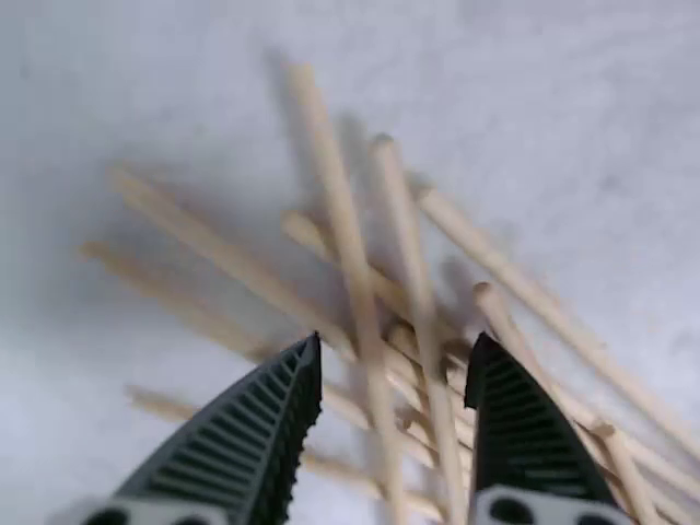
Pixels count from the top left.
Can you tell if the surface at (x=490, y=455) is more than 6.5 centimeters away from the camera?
yes

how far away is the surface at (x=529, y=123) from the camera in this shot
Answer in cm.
Roughly 10.1 centimeters from the viewpoint.

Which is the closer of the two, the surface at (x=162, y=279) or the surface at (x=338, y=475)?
That would be the surface at (x=162, y=279).

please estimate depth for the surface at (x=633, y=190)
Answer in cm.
Its depth is about 10.8 centimeters.

